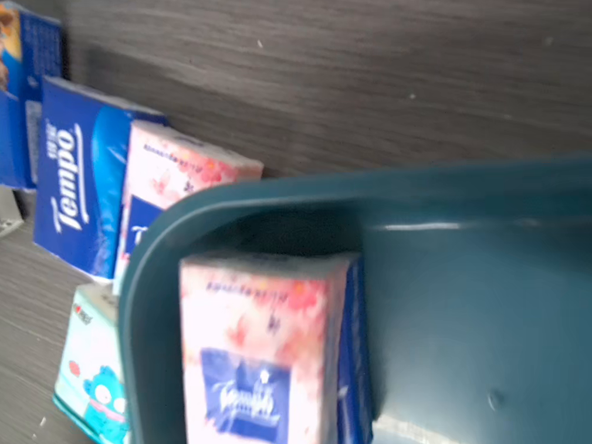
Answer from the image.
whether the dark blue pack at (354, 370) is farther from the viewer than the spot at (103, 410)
No.
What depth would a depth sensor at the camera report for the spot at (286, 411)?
11.8 cm.
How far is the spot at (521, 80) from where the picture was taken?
13.4 cm.
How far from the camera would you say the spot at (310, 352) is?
11.4 cm.
